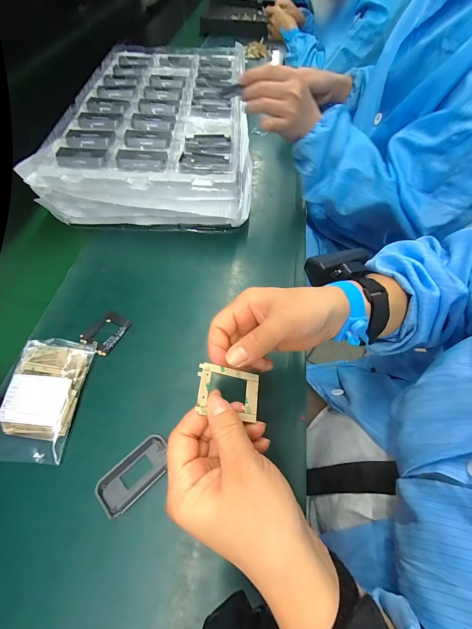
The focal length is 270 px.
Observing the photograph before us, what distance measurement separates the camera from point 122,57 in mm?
632

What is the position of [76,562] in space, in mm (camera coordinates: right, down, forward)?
(-141, 219, 239)

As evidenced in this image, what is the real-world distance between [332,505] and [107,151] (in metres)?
0.596

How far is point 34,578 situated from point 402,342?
1.347 ft

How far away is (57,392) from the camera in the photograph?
299 millimetres

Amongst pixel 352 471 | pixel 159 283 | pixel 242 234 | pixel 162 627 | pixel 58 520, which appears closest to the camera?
pixel 162 627

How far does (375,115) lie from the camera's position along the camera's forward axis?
548 millimetres

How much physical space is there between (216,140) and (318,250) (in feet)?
1.176

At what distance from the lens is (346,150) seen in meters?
0.418

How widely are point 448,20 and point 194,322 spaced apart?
0.524 meters

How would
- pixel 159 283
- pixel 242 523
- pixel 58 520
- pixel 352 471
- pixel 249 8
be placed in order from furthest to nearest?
pixel 249 8
pixel 159 283
pixel 352 471
pixel 58 520
pixel 242 523

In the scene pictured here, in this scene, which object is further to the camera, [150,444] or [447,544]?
[150,444]

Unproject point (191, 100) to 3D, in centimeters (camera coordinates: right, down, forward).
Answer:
(-8.6, -41.5, 52.6)

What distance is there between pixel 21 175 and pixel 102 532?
463mm

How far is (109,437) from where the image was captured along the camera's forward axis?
0.977 feet

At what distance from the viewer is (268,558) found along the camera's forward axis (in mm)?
153

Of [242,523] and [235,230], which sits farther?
[235,230]

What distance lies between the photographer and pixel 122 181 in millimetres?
394

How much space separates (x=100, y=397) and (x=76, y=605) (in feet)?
0.574

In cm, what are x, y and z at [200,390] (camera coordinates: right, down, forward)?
(-2.8, 5.9, 21.1)

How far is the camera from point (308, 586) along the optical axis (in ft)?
0.498

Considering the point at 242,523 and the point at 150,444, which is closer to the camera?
the point at 242,523

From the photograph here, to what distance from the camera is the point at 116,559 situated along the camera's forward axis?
241mm
